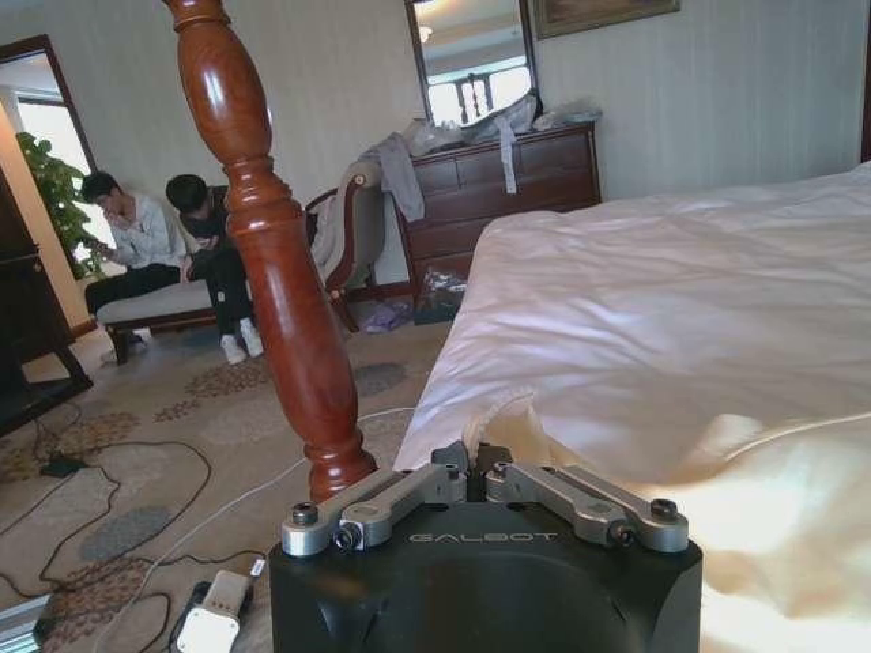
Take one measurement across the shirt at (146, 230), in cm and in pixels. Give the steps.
Actual size ≈ 44.0 cm
Opposite edges: (145, 197), (149, 264)
Size in the image = √((149 - 145)² + (264 - 197)²) = 67 px
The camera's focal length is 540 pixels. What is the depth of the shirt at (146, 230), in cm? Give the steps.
Depth = focal length · actual size / size in the image = 540 · 44.0 / 67 = 354.6 cm
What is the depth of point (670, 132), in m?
3.239
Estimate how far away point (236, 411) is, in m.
2.285
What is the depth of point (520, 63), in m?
3.178
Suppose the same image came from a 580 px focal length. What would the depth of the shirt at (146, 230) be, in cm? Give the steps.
Depth = focal length · actual size / size in the image = 580 · 44.0 / 67 = 380.9 cm
